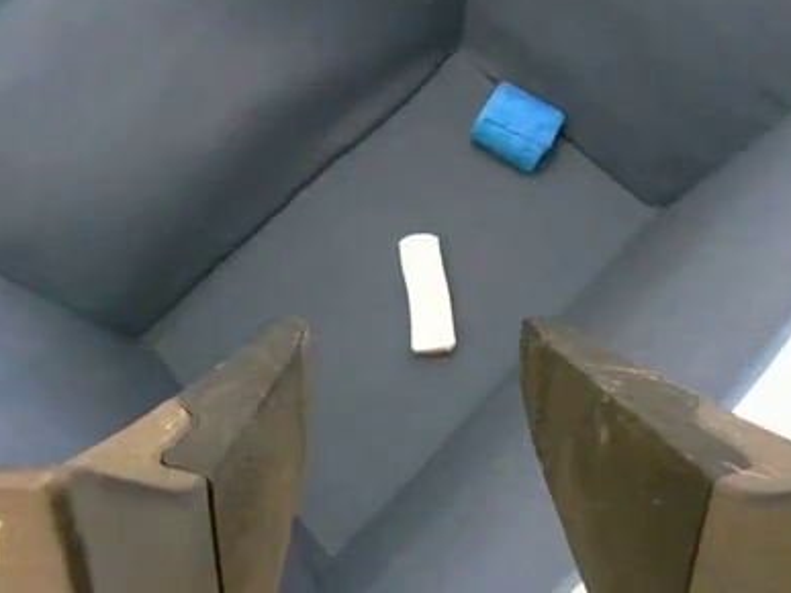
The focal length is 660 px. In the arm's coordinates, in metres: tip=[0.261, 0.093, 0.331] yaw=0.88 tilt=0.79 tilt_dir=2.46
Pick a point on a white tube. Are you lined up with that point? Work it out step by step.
White tube: at (426, 291)
Where the gripper would land if lowered vertically: (386, 489)
Offset right in the picture ~ 0.029 m
Offset up in the picture ~ 0.122 m
Picture right, in the arm's axes = (cos(yaw), sin(yaw)) = (cos(0.88), sin(0.88)) = (0.637, 0.771)
Picture up, in the arm's axes = (-sin(yaw), cos(yaw)) = (-0.771, 0.637)
Move = offset right * picture right + offset up * picture up = 0.029 * (0.637, 0.771) + 0.122 * (-0.771, 0.637) = (-0.076, 0.100) m
Goal = tip + move = (0.261, 0.093) + (-0.076, 0.100) = (0.185, 0.193) m
Length of the move = sqrt((-0.076)**2 + 0.100**2) = 0.126 m
Lined up (within 0.02 m)? 0.126 >= 0.02, so no
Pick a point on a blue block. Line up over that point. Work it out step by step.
Blue block: at (518, 123)
Where the gripper would land if lowered vertically: (386, 489)
Offset right in the picture ~ 0.097 m
Offset up in the picture ~ 0.237 m
Picture right, in the arm's axes = (cos(yaw), sin(yaw)) = (cos(0.88), sin(0.88)) = (0.637, 0.771)
Picture up, in the arm's axes = (-sin(yaw), cos(yaw)) = (-0.771, 0.637)
Move = offset right * picture right + offset up * picture up = 0.097 * (0.637, 0.771) + 0.237 * (-0.771, 0.637) = (-0.121, 0.226) m
Goal = tip + move = (0.261, 0.093) + (-0.121, 0.226) = (0.140, 0.319) m
Length of the move = sqrt((-0.121)**2 + 0.226**2) = 0.256 m
Lined up before moving (within 0.02 m)? 0.256 >= 0.02, so no
